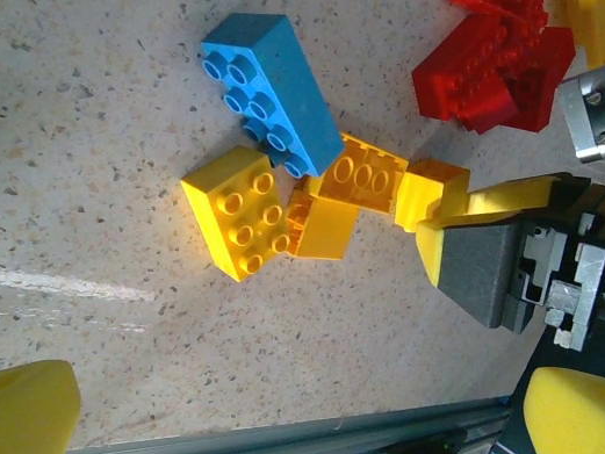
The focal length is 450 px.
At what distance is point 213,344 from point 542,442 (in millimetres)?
167

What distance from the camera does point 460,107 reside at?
0.864ft

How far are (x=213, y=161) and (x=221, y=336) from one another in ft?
0.30

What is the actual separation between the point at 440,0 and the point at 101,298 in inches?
9.27

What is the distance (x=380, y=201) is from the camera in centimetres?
24.6

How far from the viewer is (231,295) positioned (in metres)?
0.22

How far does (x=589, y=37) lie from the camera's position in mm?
354

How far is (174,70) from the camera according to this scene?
0.16m

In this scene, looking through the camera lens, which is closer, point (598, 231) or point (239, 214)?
point (239, 214)

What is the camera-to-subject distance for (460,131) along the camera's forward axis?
32.1 centimetres

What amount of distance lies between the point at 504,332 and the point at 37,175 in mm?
570

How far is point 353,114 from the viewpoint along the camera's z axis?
0.24m

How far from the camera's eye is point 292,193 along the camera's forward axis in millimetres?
227

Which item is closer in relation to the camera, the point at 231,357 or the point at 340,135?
the point at 340,135

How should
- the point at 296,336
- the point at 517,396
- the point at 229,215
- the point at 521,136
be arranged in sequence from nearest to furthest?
1. the point at 229,215
2. the point at 296,336
3. the point at 521,136
4. the point at 517,396

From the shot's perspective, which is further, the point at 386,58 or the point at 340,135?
the point at 386,58

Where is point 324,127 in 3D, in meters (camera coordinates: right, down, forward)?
(0.009, -0.040, 0.181)

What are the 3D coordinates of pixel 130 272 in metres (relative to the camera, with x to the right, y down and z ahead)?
(-0.069, 0.018, 0.180)

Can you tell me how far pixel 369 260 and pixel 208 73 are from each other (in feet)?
0.57

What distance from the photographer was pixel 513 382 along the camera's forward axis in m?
0.70

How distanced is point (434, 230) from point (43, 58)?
0.19 m

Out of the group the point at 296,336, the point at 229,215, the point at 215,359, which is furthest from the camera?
the point at 296,336

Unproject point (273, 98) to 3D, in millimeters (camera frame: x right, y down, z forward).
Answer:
(-10, -46, 161)
